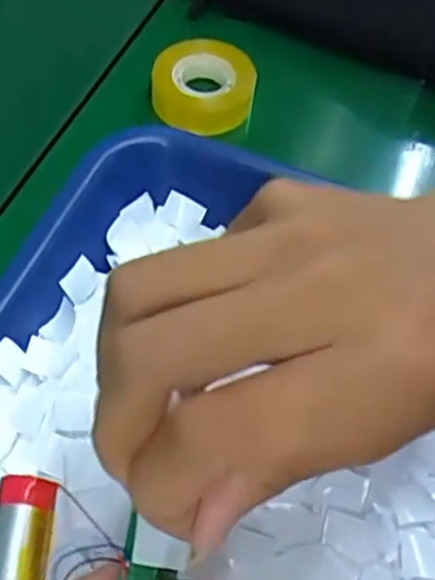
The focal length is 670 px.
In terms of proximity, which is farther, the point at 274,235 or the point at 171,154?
the point at 171,154

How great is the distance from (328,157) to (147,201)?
0.22m

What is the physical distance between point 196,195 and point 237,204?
0.02 meters

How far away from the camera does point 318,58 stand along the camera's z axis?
434 millimetres

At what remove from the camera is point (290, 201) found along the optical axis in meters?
0.18

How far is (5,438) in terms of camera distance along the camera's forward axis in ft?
0.82

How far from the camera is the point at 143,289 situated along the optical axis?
0.16 m

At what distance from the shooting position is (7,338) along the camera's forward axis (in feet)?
0.87

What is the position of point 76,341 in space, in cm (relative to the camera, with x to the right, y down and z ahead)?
(-6.0, 2.2, 28.1)

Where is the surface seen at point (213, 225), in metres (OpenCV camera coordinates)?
(-0.002, -0.032, 0.333)

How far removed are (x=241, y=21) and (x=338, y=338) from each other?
33.9cm

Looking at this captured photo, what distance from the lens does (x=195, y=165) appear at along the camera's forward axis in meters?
0.33

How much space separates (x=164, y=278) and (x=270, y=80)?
0.34 metres

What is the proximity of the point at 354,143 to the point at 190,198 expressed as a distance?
0.20 m

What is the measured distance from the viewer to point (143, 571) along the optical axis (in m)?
0.17

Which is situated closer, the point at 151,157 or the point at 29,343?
the point at 29,343

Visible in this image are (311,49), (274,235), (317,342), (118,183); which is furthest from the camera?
(311,49)

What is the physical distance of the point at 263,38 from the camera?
0.44 m

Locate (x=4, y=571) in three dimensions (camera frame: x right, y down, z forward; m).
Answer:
(-0.053, 0.071, 0.164)

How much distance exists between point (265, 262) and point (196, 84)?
0.877 feet

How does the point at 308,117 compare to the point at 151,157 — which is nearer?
the point at 151,157

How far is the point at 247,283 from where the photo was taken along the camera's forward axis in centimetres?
15.8

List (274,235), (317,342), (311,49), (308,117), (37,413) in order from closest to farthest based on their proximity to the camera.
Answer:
(317,342) < (274,235) < (37,413) < (311,49) < (308,117)
